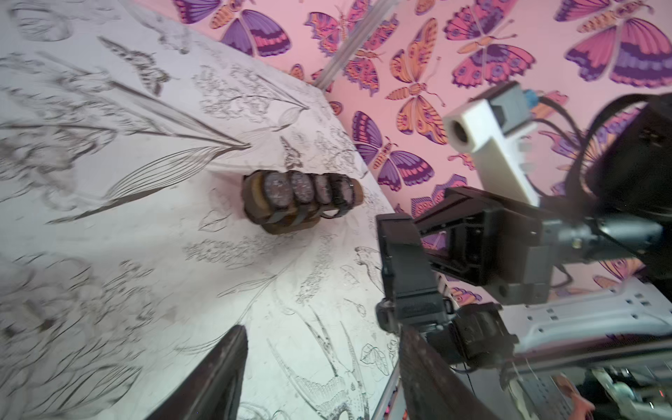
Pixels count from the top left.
Operator: How far ahead, along the approach direction, is the black watch at <339, 181> from the gripper fingers? I need it in cm.
Robot: About 25.5 cm along the axis.
Operator: How far is the round dark-dialled watch at <299, 180> displaced sideways from the gripper fingers? I need it in cm.
Robot: Something like 3.0 cm to the left.
Operator: left or right to line up w/ the black watch at <339, 181>?
Robot: Right for the black watch at <339, 181>.
Operator: What distance along the pointing axis separates the jaws from the round dark-dialled watch at <299, 180>? I need it in cm.
Robot: About 20.6 cm.
